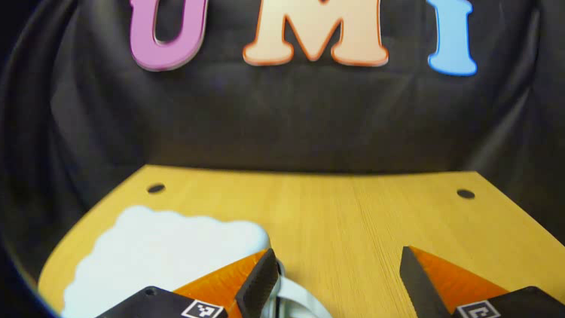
What depth does the camera see the point at x=255, y=308 at? Tell me briefly. -> Its depth is about 3.9 inches.
Tell me the distance from the viewpoint to the point at x=385, y=193. Tell me briefly. -> The point at x=385, y=193 sits about 21.2 inches away.
Is the separation between the point at x=226, y=74 and the camera under 10 inches? -> No
Could you figure out which of the point at x=350, y=158 and the point at x=480, y=250 is farther away? Tell me briefly. -> The point at x=350, y=158.
So how far away from us is the point at x=274, y=105 in this picture? Tell me briefly. -> 22.8 inches from the camera.
What's the camera depth reading for the point at x=256, y=155? Tell me briefly. -> Roughly 25.9 inches from the viewpoint.
